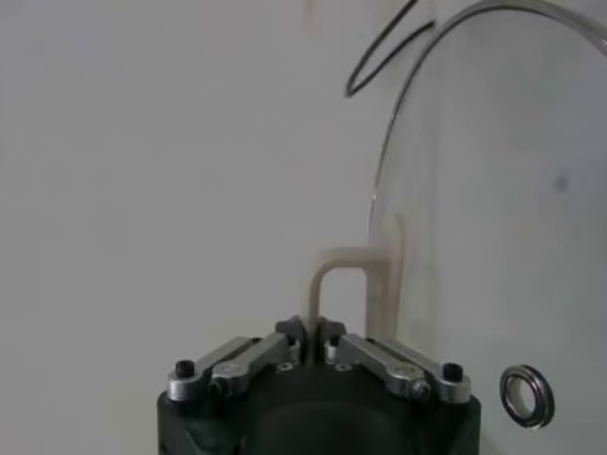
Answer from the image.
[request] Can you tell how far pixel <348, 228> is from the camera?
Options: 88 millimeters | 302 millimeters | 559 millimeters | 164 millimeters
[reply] 559 millimeters
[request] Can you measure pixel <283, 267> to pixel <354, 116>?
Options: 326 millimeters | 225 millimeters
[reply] 225 millimeters
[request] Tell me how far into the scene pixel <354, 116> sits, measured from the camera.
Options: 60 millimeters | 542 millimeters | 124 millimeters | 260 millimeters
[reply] 542 millimeters
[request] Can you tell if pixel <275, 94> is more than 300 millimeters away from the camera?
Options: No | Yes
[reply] Yes
